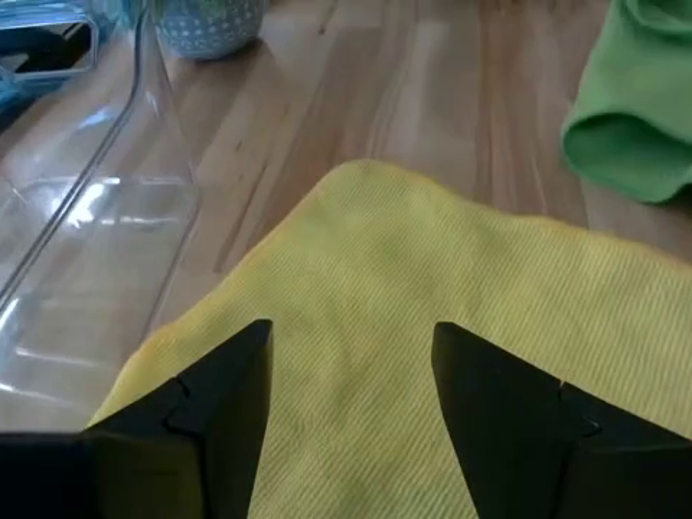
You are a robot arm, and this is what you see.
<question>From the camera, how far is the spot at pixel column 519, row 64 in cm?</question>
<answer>about 31.6 cm</answer>
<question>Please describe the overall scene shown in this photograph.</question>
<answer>A pair of black gripper fingers extends over a yellow cloth lying on a wooden surface. A clear plastic container stands on the left, with a bluish-grey patterned object behind it. A green cloth is visible in the upper right.</answer>
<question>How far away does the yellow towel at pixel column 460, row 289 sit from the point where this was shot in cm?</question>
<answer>about 20.5 cm</answer>
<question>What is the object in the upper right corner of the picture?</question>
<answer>A folded or rolled green cloth</answer>
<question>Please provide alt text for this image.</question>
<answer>Black gripper fingers positioned above a yellow cloth on a wooden surface, with a clear container and a green cloth nearby.</answer>
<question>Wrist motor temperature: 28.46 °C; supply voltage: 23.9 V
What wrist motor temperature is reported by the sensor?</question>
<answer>28.46 °C</answer>
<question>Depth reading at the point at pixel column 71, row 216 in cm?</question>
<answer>about 26.6 cm</answer>
